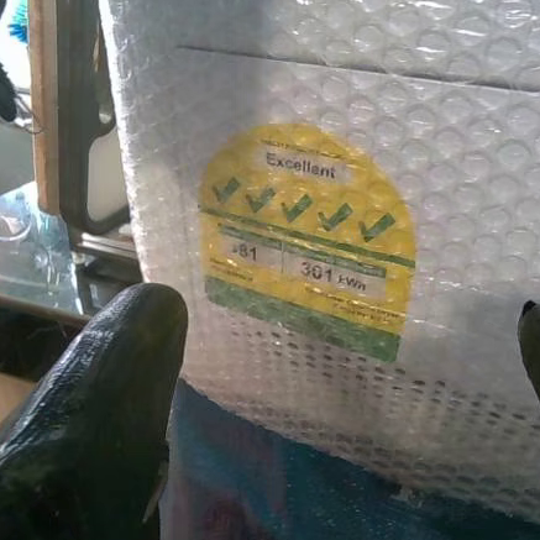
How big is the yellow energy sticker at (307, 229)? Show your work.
True span ≈ 8.3 cm
Endpoints: (199, 191), (414, 267)
Apparent span = sqrt((414 - 199)^2 + (267 - 191)^2) = 228 px
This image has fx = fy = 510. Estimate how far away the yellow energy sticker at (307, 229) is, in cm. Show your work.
Distance from the camera = focal length * true span / apparent span = 510 * 8.3 / 228 = 18.6 cm
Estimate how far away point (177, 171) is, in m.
0.186
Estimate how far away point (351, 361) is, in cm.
20.2
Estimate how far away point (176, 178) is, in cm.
18.8
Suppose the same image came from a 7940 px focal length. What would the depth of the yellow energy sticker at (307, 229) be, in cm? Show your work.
Distance from the camera = focal length * true span / apparent span = 7940 * 8.3 / 228 = 289.0 cm
